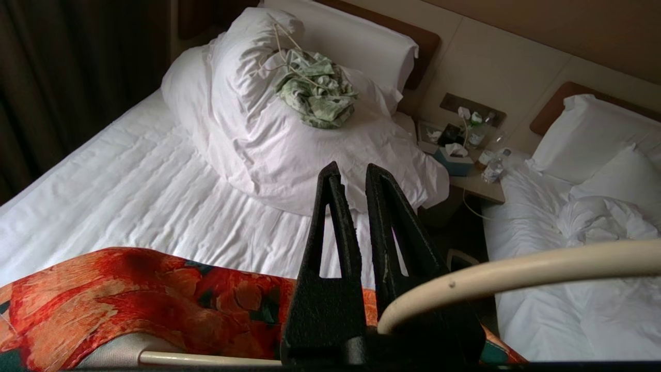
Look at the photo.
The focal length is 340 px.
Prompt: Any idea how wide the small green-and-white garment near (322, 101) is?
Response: Approx. 11.1 inches.

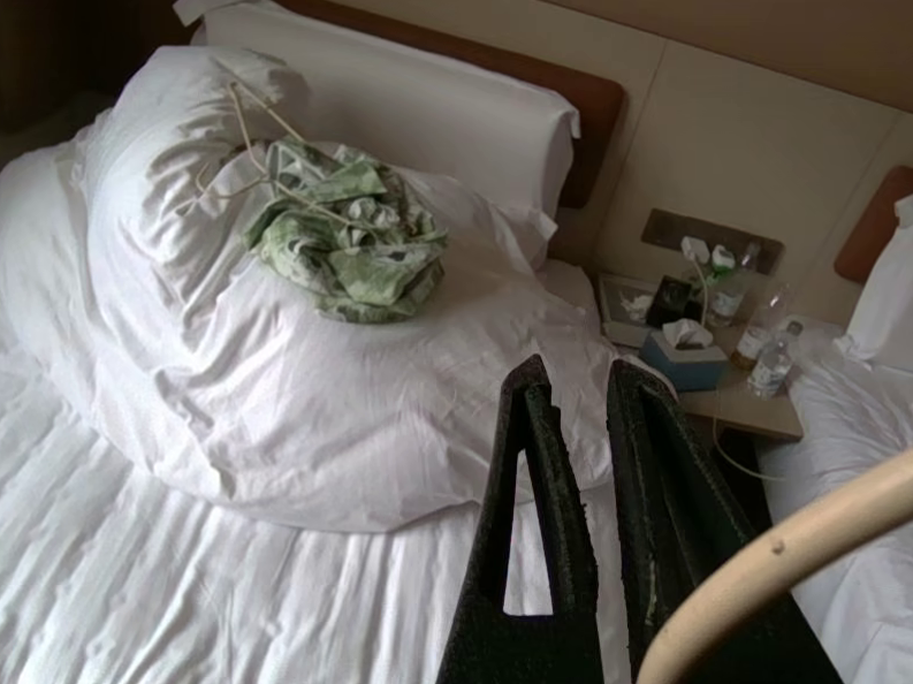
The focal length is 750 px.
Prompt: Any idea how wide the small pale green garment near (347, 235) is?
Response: Approx. 11.2 inches.

